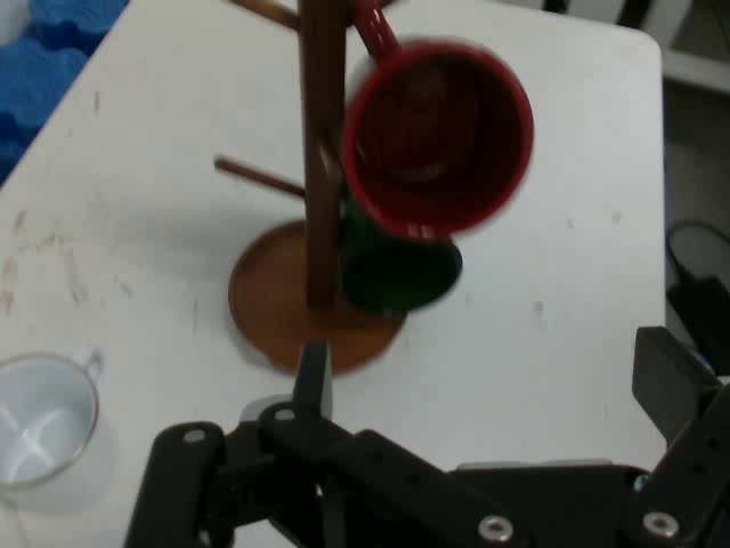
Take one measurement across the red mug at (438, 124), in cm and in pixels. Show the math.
Physical span ≈ 9.7 cm
Edge pixels: (428, 239), (447, 40)
Apparent span = √((447 - 428)² + (239 - 40)²) = 200 px
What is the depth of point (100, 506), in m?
0.46
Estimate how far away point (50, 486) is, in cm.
46.7
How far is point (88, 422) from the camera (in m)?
0.48
